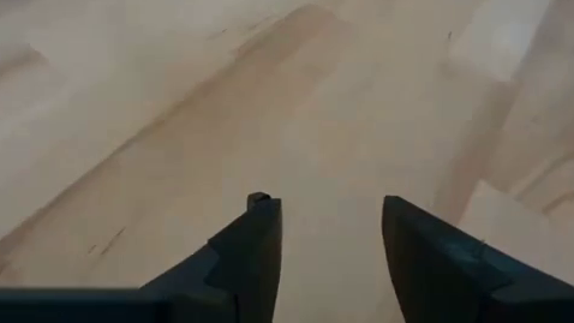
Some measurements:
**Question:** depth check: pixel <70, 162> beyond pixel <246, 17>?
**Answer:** No.

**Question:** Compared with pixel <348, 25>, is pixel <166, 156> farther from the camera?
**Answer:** No.

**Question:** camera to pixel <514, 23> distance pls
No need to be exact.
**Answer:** I'd estimate 27 cm.

